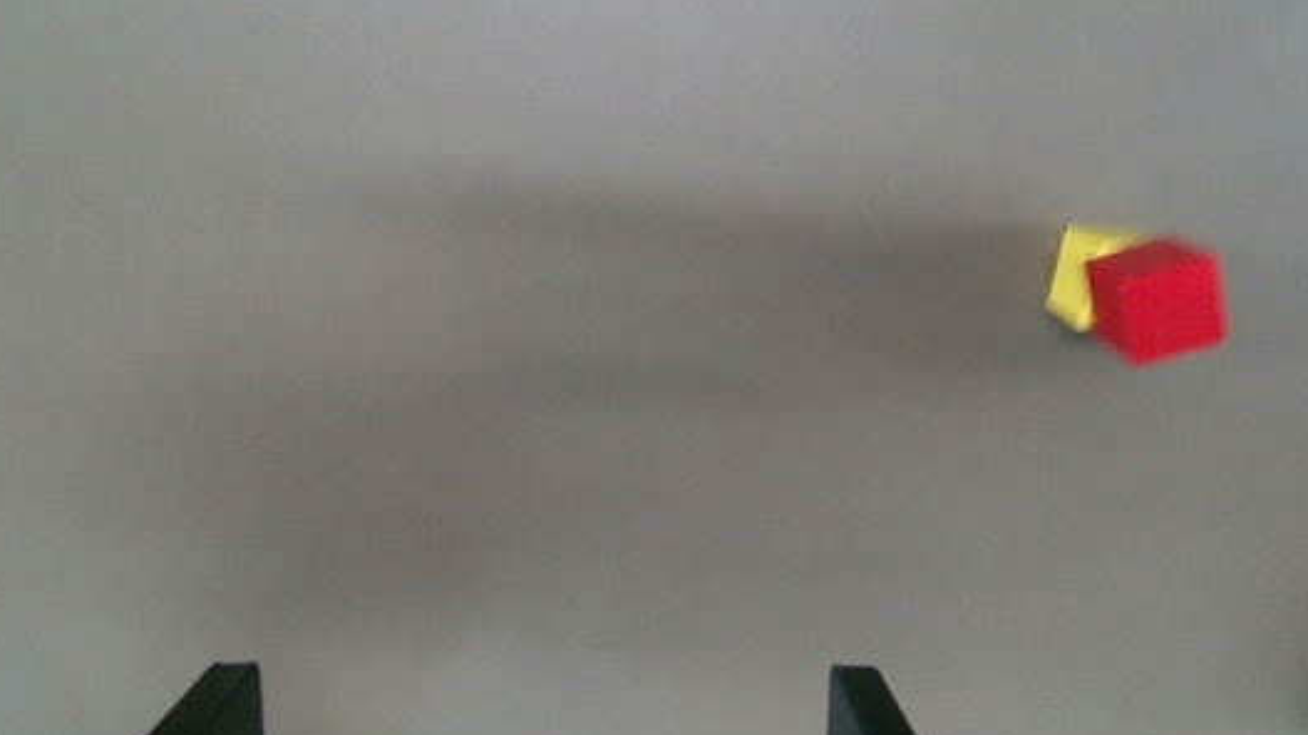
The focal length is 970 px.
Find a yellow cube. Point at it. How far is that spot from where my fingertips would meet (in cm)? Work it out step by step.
Where the fingertips would meet: pixel (548, 687), depth ≈ 16.4 cm
Yellow cube: pixel (1083, 244), depth ≈ 55.8 cm
Forward = object depth - fingertip depth = 55.8 - 16.4 = 39.4 cm
Right of the fingertips ≈ 28.7 cm
Down from the fingertips ≈ -10.8 cm
Straight-line distance = √(forward² + right² + down²) = √(39.4² + 28.7² + (-10.8)²) = 49.9 cm
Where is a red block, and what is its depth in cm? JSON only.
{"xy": [1155, 289], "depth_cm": 48.8}
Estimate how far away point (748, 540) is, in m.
0.65
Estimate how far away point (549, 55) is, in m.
0.55
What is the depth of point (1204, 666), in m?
0.67
